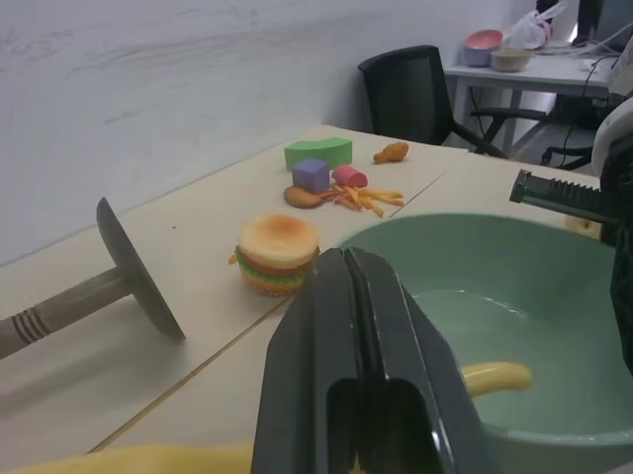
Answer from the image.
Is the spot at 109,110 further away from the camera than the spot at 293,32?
No.

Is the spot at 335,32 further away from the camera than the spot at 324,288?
Yes.

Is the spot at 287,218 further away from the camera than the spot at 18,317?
Yes.

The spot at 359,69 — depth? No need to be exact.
~36 in.

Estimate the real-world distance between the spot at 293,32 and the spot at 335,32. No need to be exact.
~5 in.

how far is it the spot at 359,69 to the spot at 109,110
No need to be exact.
~23 in.

